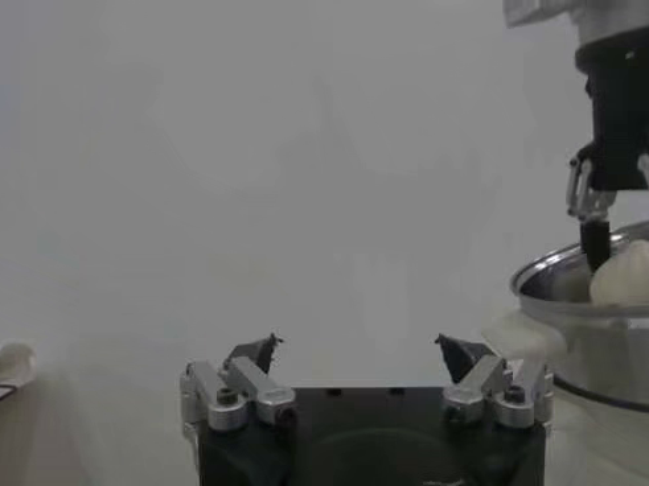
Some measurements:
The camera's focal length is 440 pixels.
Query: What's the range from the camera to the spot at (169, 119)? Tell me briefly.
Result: Close to 0.637m.
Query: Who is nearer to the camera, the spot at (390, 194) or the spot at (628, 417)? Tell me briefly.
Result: Going with the spot at (628, 417).
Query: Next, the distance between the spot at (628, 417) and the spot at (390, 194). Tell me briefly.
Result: That's roughly 0.423m.
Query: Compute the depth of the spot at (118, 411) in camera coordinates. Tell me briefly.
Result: Around 0.672m.
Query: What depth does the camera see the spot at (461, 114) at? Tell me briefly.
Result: The camera is 0.641m from the spot at (461, 114).
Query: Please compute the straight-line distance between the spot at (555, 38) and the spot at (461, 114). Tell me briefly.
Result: Approximately 0.179m.
